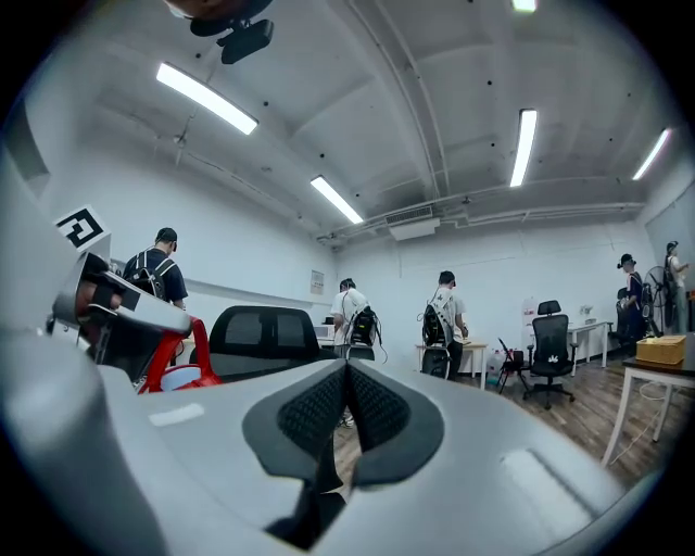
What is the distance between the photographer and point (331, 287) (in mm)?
4390

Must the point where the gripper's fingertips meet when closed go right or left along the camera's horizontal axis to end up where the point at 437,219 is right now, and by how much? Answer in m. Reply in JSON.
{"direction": "right", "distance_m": 1.678}

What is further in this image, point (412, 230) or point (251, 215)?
point (412, 230)

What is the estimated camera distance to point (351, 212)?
2.64m

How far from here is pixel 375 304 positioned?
12.217 feet

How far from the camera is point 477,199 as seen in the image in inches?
96.96

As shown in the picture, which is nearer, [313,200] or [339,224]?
[313,200]

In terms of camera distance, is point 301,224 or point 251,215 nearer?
point 251,215

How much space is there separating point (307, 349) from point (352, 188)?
3.06m

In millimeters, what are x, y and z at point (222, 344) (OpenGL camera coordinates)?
(-400, -216, -431)

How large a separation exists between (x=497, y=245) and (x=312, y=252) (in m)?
4.05

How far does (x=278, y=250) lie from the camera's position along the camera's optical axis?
10.167 feet

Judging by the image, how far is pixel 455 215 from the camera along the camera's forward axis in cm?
263.7

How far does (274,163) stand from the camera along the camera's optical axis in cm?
215.9

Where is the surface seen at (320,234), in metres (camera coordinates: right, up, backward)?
(-0.631, 1.052, -3.860)

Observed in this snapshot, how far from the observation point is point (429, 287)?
3160 mm

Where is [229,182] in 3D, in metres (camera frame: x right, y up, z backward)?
(-1.944, 1.570, -2.158)

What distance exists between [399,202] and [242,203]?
305.2 centimetres

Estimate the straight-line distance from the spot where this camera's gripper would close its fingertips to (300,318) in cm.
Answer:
47.2

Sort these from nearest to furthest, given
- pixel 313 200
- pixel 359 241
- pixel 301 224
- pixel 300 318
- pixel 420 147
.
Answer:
1. pixel 300 318
2. pixel 420 147
3. pixel 313 200
4. pixel 301 224
5. pixel 359 241

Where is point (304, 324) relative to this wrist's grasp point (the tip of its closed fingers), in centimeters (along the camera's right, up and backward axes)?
(-13.6, -10.4, -42.8)

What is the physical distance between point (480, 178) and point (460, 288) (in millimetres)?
2224

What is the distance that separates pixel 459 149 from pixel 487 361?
361.8cm

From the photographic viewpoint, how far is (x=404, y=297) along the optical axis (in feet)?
11.17

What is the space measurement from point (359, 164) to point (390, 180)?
2.158ft

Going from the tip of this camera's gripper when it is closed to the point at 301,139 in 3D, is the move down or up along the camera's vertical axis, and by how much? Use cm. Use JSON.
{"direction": "up", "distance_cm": 202.0}

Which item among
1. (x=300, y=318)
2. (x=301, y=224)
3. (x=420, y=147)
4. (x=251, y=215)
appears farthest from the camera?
(x=301, y=224)
